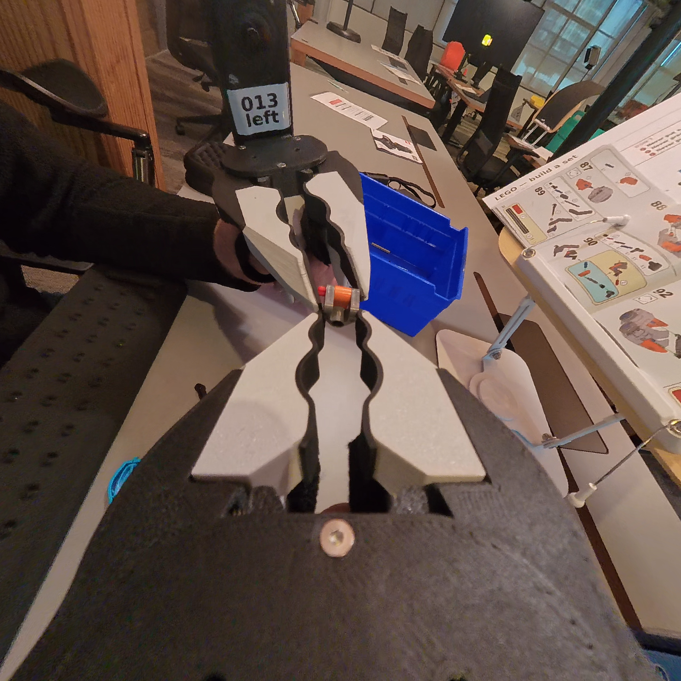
**How far back from the lens is the grey counter located at x=228, y=350 (centimetres)? A rough figure will do. Reply in plain English.**
Close to 33 centimeters.

**Find out if the white tray located at x=460, y=353 is farther than 110 centimeters from the camera**
no

**What is the distance between the camera and the instruction booklet located at x=608, y=258 (centimetres)? A rough figure will do. Reply in plain English.**
28 centimeters from the camera.

